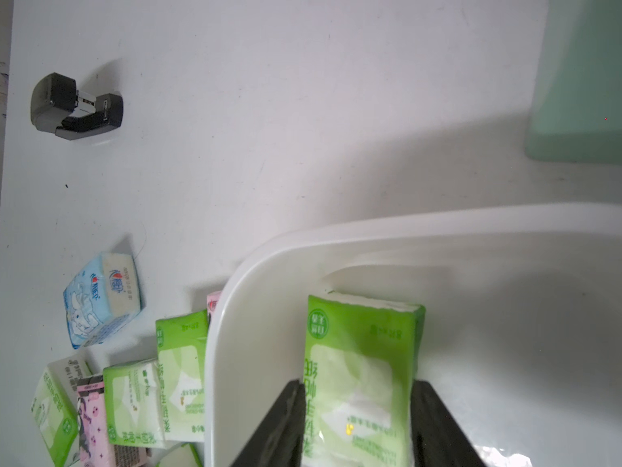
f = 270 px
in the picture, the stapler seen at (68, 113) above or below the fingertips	above
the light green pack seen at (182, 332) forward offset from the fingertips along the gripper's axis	63 millimeters
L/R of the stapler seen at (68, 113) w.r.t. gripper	left
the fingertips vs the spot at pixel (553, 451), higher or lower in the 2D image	higher
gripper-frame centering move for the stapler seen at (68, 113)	244 millimeters left, 75 millimeters up
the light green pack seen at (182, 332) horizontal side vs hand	left
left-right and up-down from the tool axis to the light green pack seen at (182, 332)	105 millimeters left, 34 millimeters down
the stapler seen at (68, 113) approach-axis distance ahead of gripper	189 millimeters
